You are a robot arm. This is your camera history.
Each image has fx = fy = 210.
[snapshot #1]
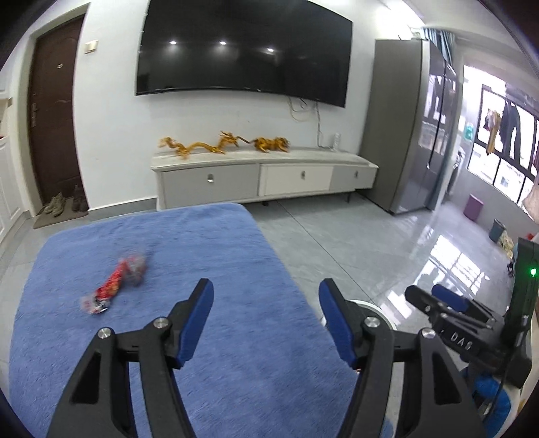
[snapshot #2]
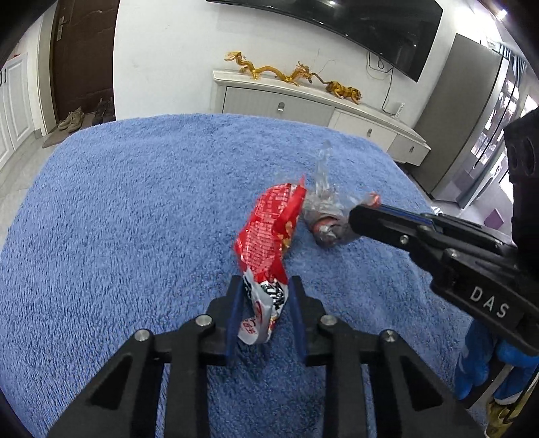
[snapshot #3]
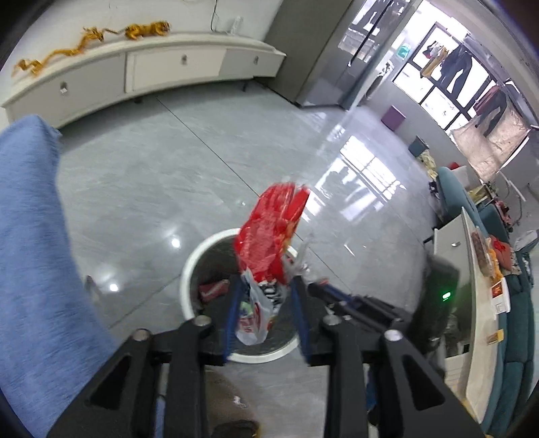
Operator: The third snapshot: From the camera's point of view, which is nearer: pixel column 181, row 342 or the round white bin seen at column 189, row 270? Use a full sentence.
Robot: Comparing how far pixel column 181, row 342 and the round white bin seen at column 189, row 270 are from the camera, the nearer is pixel column 181, row 342.
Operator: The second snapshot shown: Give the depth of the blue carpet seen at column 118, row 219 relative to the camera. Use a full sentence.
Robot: The z-distance from the camera to the blue carpet seen at column 118, row 219 is 5.2 inches.
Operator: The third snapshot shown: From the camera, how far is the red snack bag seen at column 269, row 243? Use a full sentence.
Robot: Seen from the camera, the red snack bag seen at column 269, row 243 lies at a depth of 5.1 inches.
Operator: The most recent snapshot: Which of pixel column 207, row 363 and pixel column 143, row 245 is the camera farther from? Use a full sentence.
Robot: Of pixel column 207, row 363 and pixel column 143, row 245, the camera is farther from pixel column 143, row 245.
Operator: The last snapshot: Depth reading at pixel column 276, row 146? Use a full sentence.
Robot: Looking through the camera, pixel column 276, row 146 is about 42.3 inches away.
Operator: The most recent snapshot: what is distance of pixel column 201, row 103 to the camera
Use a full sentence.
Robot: Seen from the camera, pixel column 201, row 103 lies at a depth of 41.6 inches.
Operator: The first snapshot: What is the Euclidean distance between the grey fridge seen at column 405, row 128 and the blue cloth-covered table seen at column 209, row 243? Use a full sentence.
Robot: The actual distance between the grey fridge seen at column 405, row 128 and the blue cloth-covered table seen at column 209, row 243 is close to 72.3 inches.
